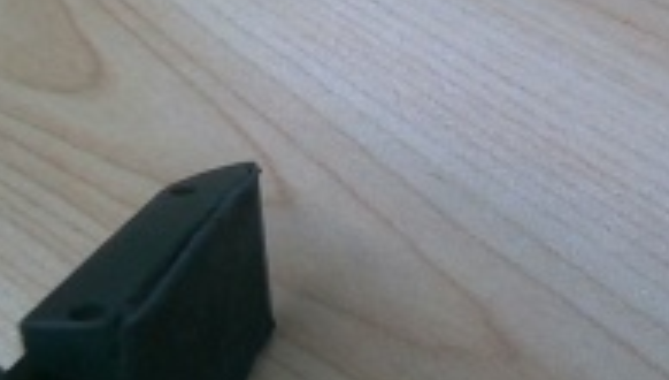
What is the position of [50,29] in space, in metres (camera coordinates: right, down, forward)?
(-0.048, -0.028, 0.140)

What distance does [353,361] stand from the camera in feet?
0.343

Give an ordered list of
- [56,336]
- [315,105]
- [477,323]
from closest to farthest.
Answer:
1. [56,336]
2. [477,323]
3. [315,105]

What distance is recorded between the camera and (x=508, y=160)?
0.374ft

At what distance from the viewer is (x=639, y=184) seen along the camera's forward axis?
10.8 cm

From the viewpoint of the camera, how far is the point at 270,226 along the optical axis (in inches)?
4.61

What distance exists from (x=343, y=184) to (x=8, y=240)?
1.96 inches

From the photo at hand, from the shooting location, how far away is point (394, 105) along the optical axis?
0.122m

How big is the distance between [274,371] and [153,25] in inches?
2.59

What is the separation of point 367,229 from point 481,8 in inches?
1.79

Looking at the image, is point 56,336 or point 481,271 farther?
point 481,271

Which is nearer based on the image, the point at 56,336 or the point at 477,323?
the point at 56,336

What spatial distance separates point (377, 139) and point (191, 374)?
56mm

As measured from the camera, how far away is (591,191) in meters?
0.109

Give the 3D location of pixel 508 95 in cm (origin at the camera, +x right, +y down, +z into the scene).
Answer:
(2.8, -1.5, 11.9)

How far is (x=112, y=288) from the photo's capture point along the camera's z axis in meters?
0.067

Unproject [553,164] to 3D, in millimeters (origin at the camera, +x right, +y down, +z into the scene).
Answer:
(34, -4, 112)

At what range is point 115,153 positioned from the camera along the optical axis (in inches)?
4.98

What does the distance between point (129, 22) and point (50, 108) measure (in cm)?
2.0

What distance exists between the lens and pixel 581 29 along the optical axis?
0.402ft

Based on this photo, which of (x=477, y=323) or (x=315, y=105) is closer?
(x=477, y=323)

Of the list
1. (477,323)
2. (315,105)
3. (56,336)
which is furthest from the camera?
(315,105)
